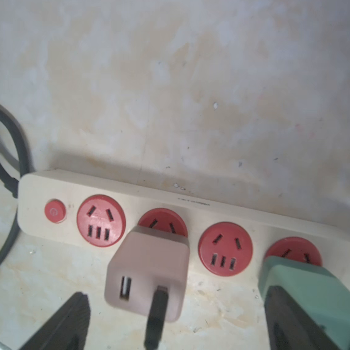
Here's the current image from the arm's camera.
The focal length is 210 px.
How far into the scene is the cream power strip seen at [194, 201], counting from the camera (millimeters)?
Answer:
152
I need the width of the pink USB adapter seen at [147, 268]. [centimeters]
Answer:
4.0
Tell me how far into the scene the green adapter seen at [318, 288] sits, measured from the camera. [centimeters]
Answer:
11.2
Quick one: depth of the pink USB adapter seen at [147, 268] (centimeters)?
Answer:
10.5
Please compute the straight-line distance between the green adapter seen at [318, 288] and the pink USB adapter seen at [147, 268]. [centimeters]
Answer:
9.3
